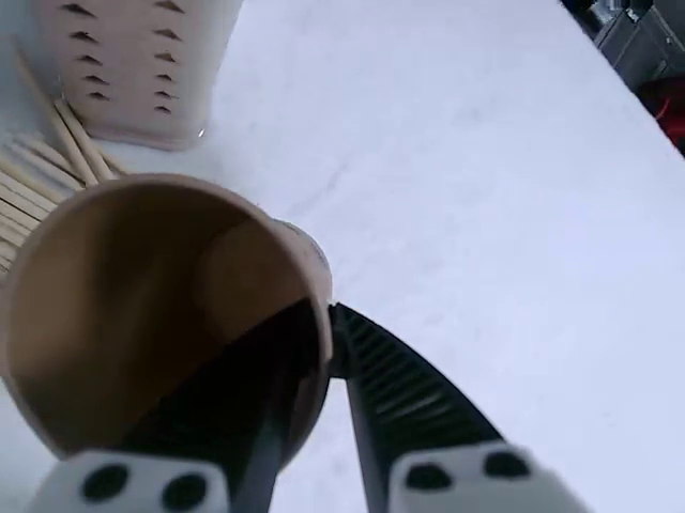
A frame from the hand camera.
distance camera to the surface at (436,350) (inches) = 12.4
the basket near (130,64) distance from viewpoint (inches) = 8.2
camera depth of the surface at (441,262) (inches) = 12.8
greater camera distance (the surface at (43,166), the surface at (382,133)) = surface at (382,133)
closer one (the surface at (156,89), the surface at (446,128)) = surface at (156,89)
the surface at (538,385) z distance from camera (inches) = 13.5
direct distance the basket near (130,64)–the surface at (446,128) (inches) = 8.3
